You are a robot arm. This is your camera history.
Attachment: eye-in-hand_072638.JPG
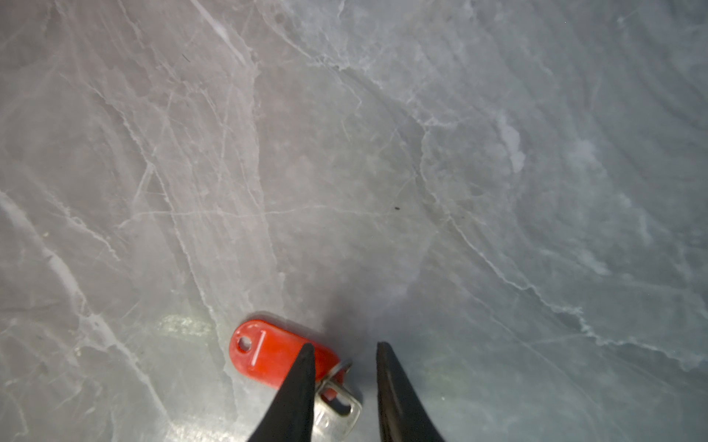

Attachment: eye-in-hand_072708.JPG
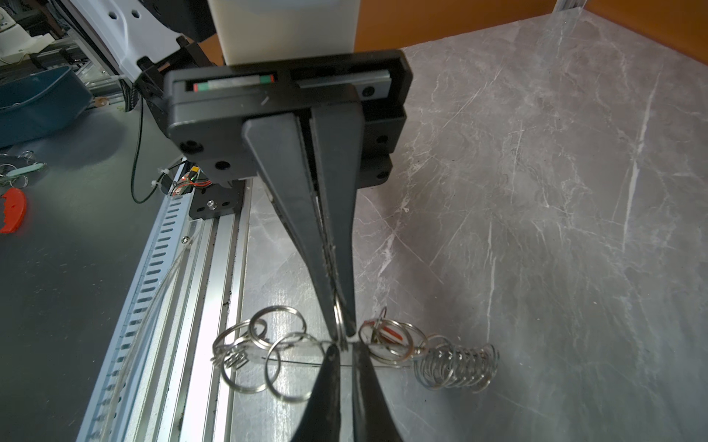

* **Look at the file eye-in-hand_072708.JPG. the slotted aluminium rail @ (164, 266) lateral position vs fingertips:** 21.6 centimetres to the left
